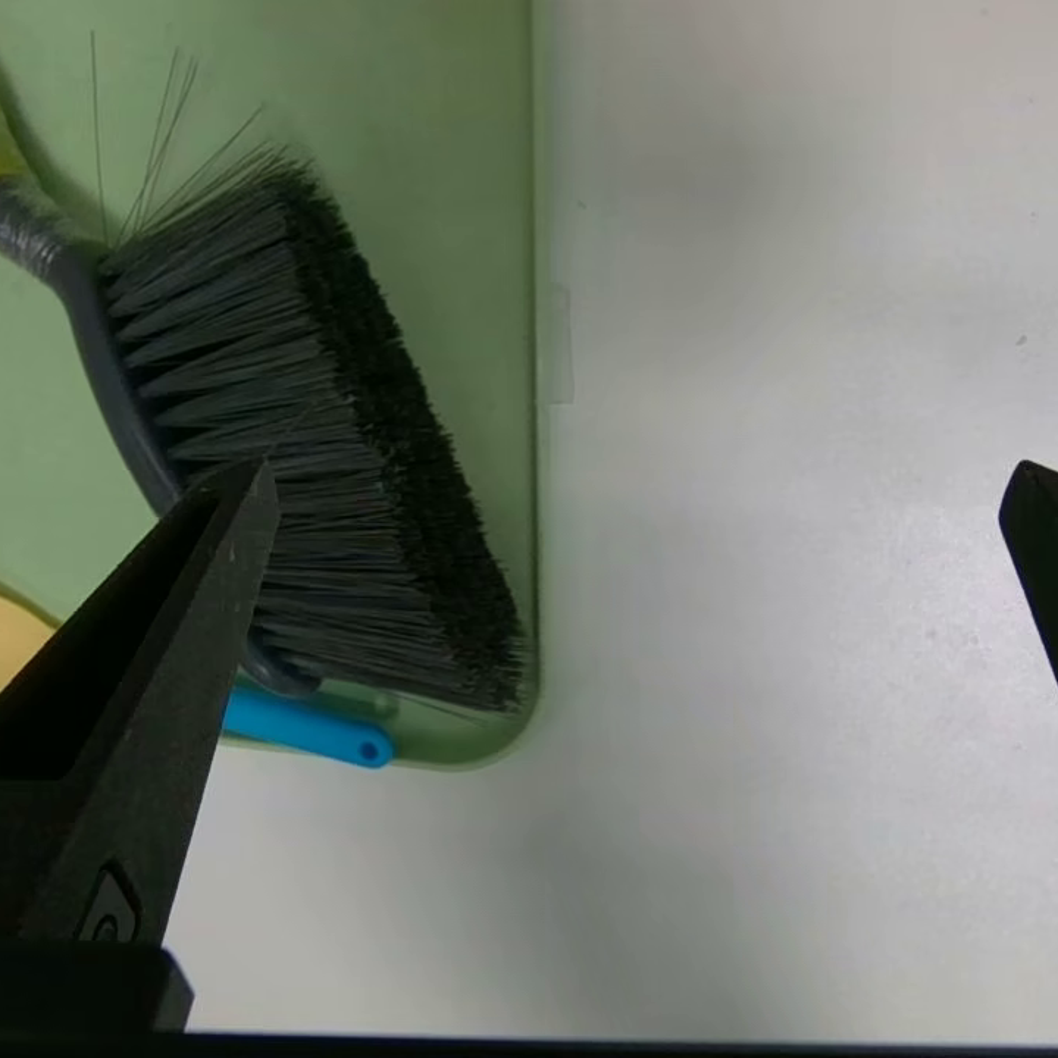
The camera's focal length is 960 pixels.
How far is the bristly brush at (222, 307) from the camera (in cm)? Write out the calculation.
True size: about 7.8 cm
Edge pixels: (96, 394), (344, 225)
Size in the image = sqrt((344 - 96)^2 + (394 - 225)^2) = 300 px
Depth = focal length * true size / size in the image = 960 * 7.8 / 300 = 25.0 cm
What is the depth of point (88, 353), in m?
0.247
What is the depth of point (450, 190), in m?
0.258
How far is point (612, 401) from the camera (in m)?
0.265
